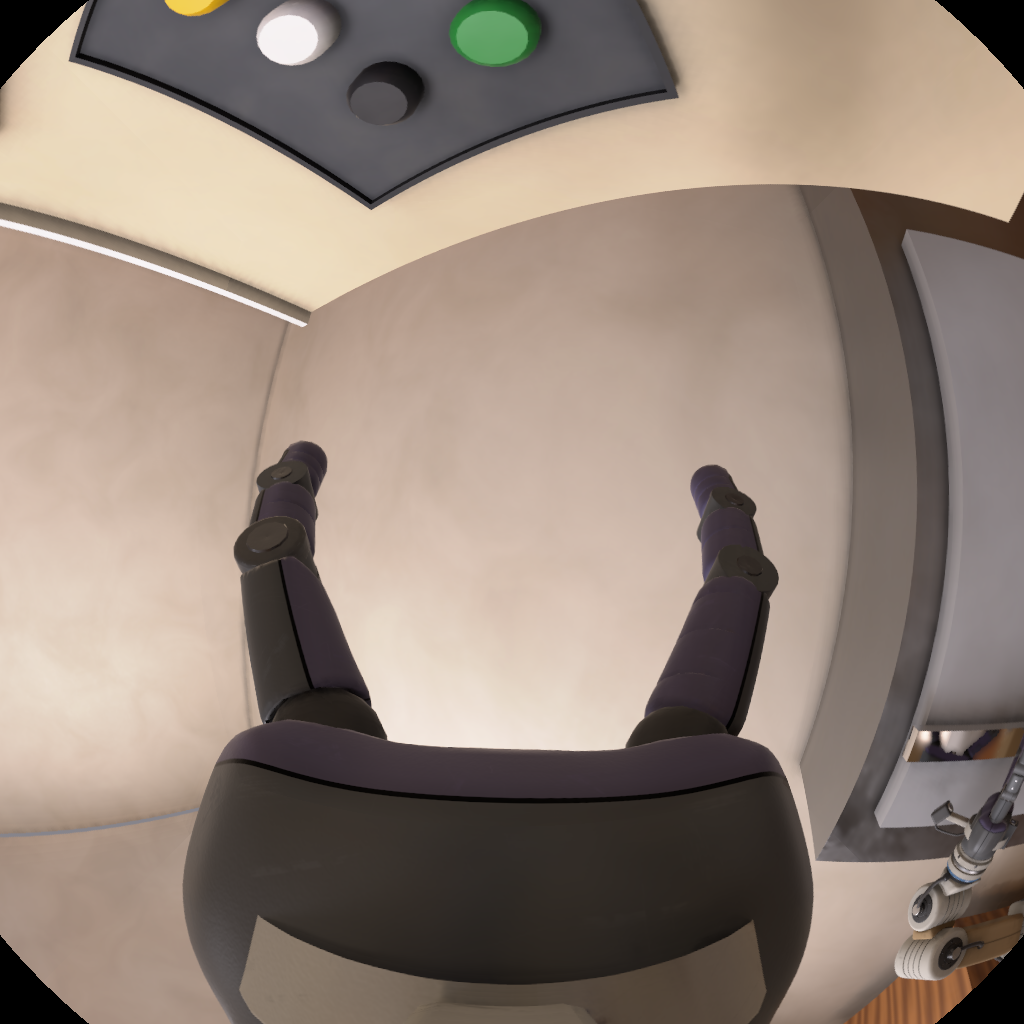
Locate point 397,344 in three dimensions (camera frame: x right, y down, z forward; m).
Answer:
(-0.405, -0.593, 1.294)

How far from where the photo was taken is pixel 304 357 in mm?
1688

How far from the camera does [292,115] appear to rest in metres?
0.107

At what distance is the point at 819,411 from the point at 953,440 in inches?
15.48

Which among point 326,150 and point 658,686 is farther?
point 326,150

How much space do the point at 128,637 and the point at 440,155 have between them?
2269mm

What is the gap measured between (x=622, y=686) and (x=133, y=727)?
2339mm

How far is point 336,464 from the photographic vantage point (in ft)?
4.619

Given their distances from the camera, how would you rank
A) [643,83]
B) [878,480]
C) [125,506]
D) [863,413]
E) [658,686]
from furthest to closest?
[125,506] > [863,413] > [878,480] > [643,83] > [658,686]

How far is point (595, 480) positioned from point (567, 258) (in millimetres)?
649

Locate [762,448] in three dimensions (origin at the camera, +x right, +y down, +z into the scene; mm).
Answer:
(503, -127, 689)

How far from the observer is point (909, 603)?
0.302m

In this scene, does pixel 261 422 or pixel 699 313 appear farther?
pixel 261 422

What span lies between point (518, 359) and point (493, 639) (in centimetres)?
73.3

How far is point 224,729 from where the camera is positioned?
165.6 cm

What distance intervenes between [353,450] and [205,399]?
1057mm

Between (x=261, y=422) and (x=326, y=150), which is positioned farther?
(x=261, y=422)

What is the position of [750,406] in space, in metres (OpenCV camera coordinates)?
(0.492, -0.217, 0.705)

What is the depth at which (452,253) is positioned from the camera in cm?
121.0

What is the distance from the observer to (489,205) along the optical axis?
0.665 feet

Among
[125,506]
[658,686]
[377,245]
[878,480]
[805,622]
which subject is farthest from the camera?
[125,506]

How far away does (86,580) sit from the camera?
106.2cm

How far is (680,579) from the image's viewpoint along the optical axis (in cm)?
75.9
